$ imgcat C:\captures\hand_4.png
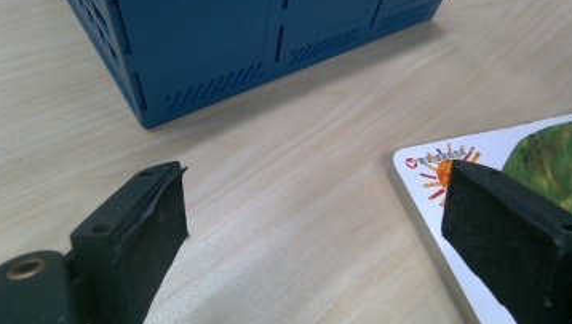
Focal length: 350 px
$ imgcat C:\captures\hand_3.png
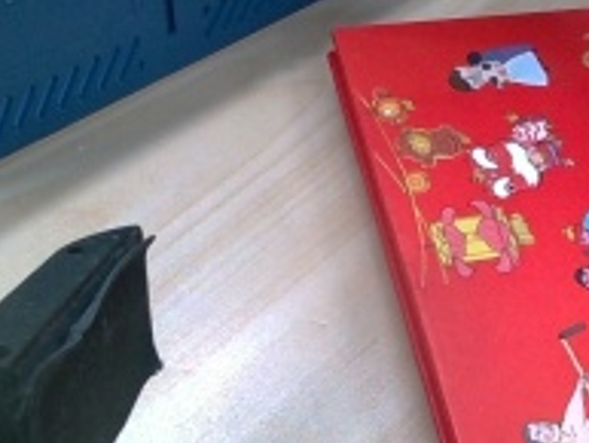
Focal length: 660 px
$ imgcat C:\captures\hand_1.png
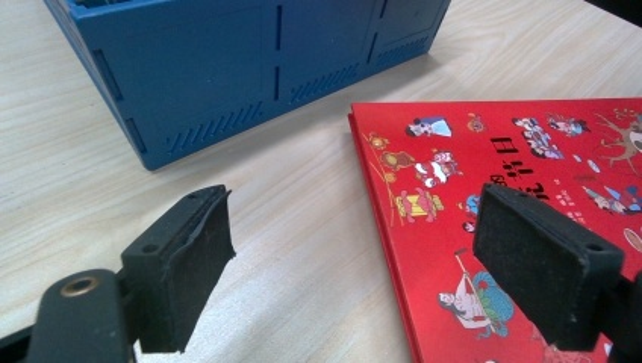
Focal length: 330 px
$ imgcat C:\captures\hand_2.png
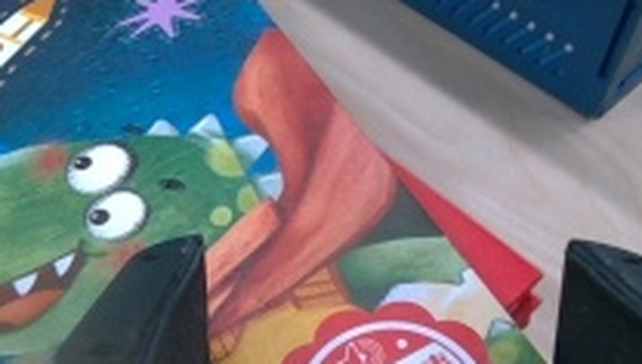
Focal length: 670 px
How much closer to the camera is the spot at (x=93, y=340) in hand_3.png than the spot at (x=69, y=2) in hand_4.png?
5.8 in.
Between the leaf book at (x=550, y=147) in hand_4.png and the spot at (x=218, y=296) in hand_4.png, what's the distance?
8.1 in.
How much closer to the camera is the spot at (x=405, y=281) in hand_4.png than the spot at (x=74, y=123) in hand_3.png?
1.4 in.
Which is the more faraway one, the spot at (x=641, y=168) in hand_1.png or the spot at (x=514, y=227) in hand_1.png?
The spot at (x=641, y=168) in hand_1.png.
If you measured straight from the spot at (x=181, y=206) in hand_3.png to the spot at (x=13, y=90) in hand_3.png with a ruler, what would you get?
2.1 in.
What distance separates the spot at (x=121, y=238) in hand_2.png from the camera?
4.6 in.
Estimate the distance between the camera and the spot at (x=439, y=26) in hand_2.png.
8.8 in.
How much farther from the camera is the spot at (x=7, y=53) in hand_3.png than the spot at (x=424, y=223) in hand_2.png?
2.0 in.
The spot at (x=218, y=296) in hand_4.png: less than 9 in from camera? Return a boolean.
True
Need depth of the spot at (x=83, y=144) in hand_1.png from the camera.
7.4 in.
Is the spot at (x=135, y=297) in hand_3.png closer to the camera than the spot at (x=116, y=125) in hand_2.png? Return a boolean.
True
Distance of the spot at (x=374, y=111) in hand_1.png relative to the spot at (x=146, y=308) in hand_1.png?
6.9 in.
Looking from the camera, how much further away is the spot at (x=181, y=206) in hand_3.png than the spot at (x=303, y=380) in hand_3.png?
1.0 in.
